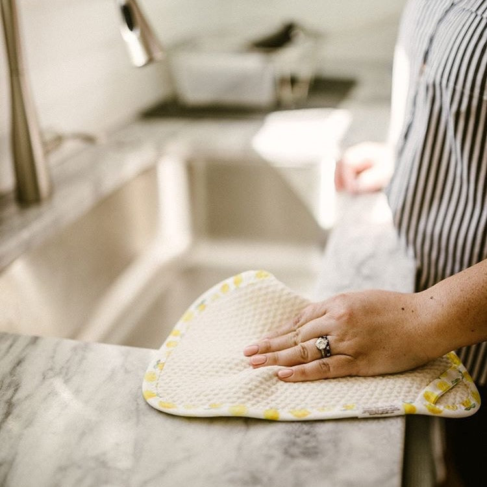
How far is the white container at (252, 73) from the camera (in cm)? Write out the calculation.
Edges: (170, 76), (316, 64)
Real size ≈ 38.6 cm
Apparent size = √((316 − 170)² + (76 − 64)²) = 146 px
Focal length ≈ 590 px
Distance = focal length × real size ÷ apparent size = 590 × 38.6 ÷ 146 = 156.0 cm
